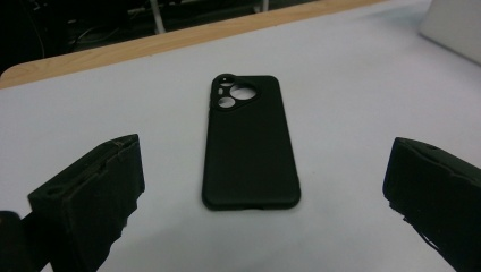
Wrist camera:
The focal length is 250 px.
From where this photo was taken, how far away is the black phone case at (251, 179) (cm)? The depth is 19.8 cm.
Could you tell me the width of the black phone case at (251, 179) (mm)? Maybe 75 mm.
